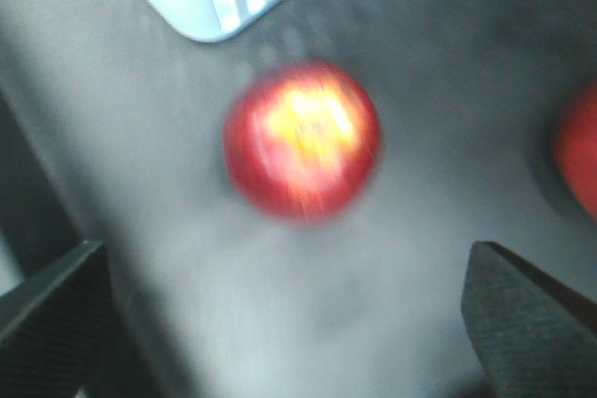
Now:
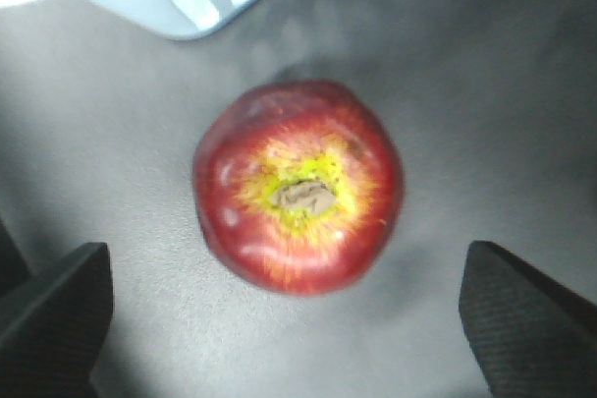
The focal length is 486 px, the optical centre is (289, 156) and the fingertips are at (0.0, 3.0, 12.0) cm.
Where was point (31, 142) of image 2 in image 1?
[83, 125]
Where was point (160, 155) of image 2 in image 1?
[190, 136]
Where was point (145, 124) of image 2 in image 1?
[178, 111]
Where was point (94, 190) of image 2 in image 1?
[137, 165]
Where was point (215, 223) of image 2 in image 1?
[250, 156]
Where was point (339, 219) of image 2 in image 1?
[341, 147]
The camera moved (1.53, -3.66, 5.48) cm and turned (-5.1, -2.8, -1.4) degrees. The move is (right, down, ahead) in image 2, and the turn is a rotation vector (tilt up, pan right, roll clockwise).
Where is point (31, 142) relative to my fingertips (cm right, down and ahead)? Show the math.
In image 1: (83, 125)
Lens distortion: small
Without the rotation = (83, 125) rotated by (5.1, 2.8, 1.4) degrees = (110, 78)
Disparity in x = 110 - 31 = 79 px
Pixels from centre = 110 - 289 = -179 px
Depth = (focal length * move right - pixels from centre * move ahead) / disparity = (486 * 1.53 - (-179) * 5.48) / 79 = (743.58 - (-980.92)) / 79 = 1724.5 / 79 = 21.8 cm
Right of the camera = (x - centre x) * depth / focal length = (31 - 289) * 21.8 / 486 = -11.6 cm
Down from the camera = (y - centre y) * depth / focal length = (142 - 156) * 21.8 / 486 = -0.6 cm
From the fingertips = (right, down, depth) - fingertips = (-11.6, -0.6, 21.8) - (0.0, 3.0, 12.0) = (-11.6, -3.6, 9.8) cm
Between the fingers? no
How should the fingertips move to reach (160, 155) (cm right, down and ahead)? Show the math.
In image 1: (190, 136)
Lens distortion: small
Without the rotation = (190, 136) rotated by (5.1, 2.8, 1.4) degrees = (215, 91)
Disparity in y = 91 - 155 = -64 px
Pixels from centre = 91 - 156 = -65 px
Depth = (focal length * move down - pixels from centre * move ahead) / disparity = (486 * (-3.66) - (-65) * 5.48) / (-64) = (-1778.76 - (-356.2)) / (-64) = -1422.56 / (-64) = 22.2 cm
Right of the camera = (x - centre x) * depth / focal length = (160 - 289) * 22.2 / 486 = -5.9 cm
Down from the camera = (y - centre y) * depth / focal length = (155 - 156) * 22.2 / 486 = 0.0 cm
From the fingertips = (right, down, depth) - fingertips = (-5.9, 0.0, 22.2) - (0.0, 3.0, 12.0) = (-5.9, -3.0, 10.2) cm
Between the fingers? no
